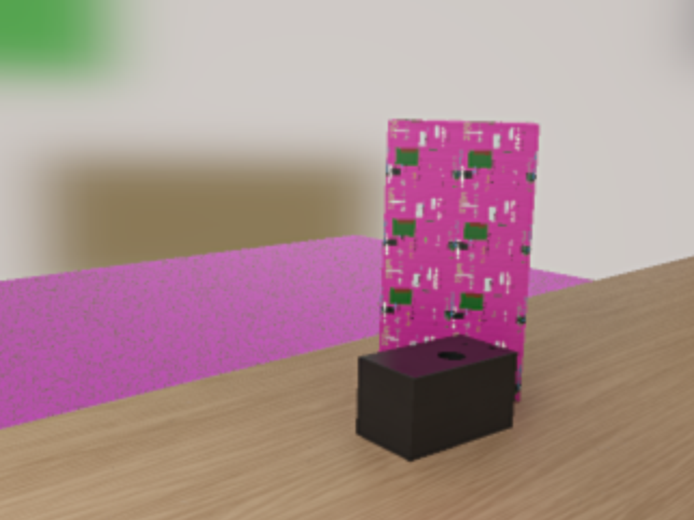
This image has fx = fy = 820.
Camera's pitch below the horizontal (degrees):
11
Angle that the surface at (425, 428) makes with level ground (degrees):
90
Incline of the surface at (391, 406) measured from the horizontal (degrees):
90
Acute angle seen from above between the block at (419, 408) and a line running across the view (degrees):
40
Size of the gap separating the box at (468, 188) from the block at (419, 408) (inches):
0.7
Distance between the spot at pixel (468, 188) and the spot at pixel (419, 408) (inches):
7.5
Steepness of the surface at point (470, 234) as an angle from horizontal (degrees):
90
